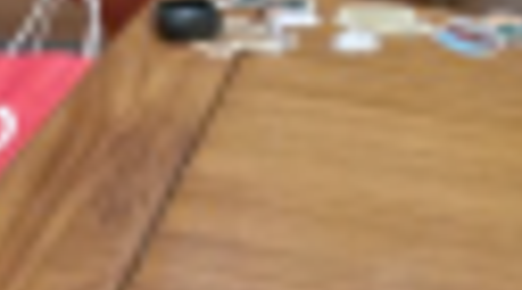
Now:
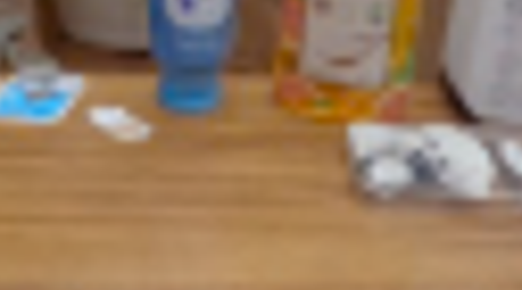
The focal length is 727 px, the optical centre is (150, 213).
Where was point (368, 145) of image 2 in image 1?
out of view
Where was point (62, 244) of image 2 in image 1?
out of view
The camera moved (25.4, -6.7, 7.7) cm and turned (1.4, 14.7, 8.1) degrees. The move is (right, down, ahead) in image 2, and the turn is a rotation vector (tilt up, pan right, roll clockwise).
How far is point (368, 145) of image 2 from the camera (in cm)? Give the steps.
Match in image 1: out of view, so can't triangulate
Estimated depth ≈ 37.2 cm
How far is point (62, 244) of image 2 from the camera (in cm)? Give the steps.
Match in image 1: out of view, so can't triangulate
Estimated depth ≈ 32.1 cm
